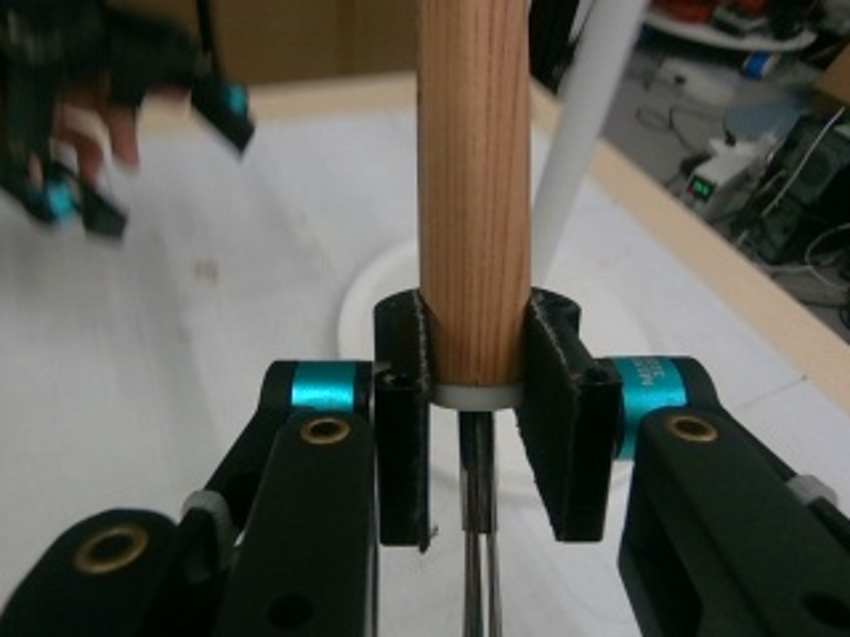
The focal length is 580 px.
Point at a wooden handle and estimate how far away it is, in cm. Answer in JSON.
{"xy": [471, 30], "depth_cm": 8.6}
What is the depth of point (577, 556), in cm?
27.6
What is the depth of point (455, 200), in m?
0.092
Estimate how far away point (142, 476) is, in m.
0.280
